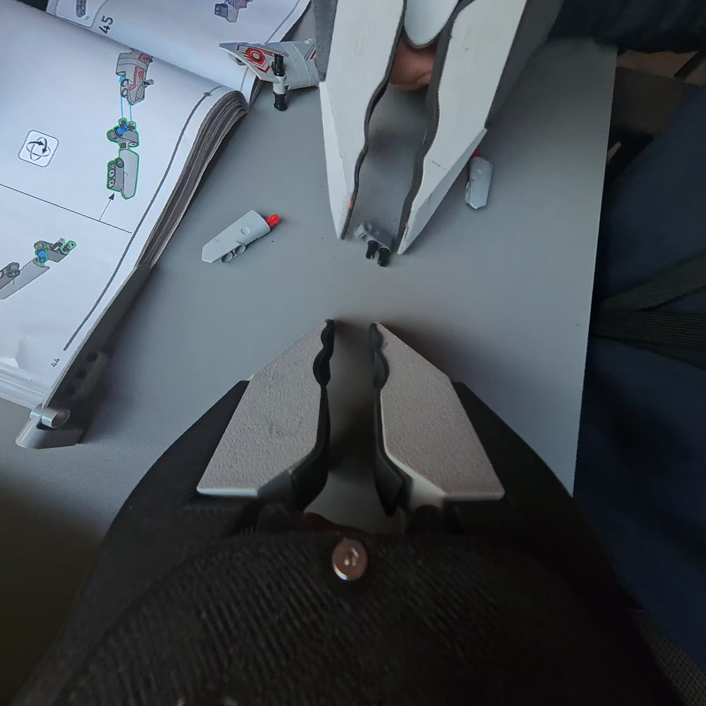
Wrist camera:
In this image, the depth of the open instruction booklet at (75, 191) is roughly 0.146 m.
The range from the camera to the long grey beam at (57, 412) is 0.110 m.
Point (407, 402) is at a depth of 0.087 m.
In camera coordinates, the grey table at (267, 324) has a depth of 0.151 m.
